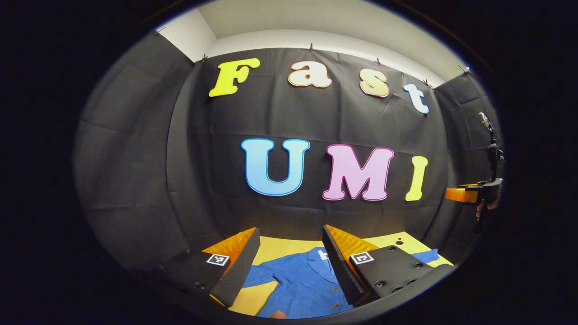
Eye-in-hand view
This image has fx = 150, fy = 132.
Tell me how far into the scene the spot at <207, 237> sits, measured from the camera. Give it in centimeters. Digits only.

70.9

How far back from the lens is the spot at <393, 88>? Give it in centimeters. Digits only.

52.1

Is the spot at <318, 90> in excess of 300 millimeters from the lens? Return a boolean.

true

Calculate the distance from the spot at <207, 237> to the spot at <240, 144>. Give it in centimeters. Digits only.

70.0

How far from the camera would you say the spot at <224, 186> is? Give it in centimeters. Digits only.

73.4

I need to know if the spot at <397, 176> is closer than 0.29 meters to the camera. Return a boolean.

false

